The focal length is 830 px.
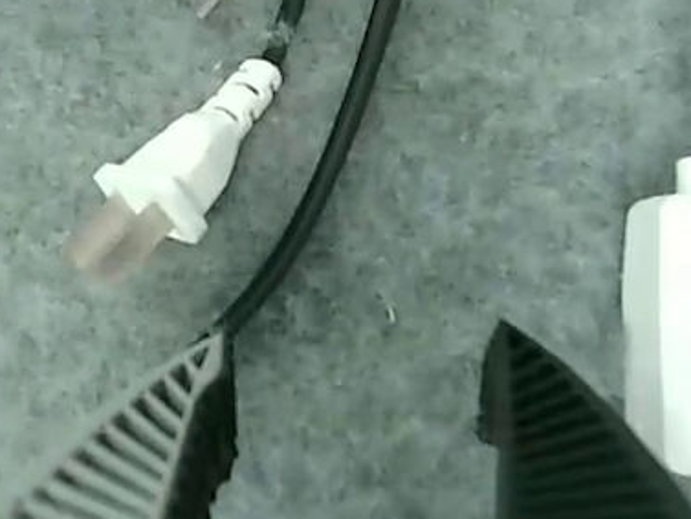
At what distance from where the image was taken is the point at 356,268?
14.8 cm

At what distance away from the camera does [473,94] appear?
15.2cm

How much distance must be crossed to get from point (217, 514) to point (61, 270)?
0.048 meters

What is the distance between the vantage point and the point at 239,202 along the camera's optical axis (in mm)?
144

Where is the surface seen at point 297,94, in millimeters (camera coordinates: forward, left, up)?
(147, 8, 29)

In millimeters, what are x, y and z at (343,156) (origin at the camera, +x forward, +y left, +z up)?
(146, 0, 18)

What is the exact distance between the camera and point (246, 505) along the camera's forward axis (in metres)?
0.142

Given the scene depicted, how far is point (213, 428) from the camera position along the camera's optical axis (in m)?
0.106

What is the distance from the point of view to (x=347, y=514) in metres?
0.144

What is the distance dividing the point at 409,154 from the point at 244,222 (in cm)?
3.2

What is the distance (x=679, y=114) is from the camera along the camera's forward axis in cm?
15.8

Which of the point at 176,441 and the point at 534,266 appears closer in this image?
the point at 176,441

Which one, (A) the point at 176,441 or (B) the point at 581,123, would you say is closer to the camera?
(A) the point at 176,441

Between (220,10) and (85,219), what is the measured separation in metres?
0.044

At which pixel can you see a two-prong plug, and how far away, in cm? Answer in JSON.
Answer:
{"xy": [176, 173], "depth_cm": 13.0}

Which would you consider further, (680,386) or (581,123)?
(581,123)

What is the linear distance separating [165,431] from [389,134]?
73 millimetres

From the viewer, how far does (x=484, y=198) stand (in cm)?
15.2
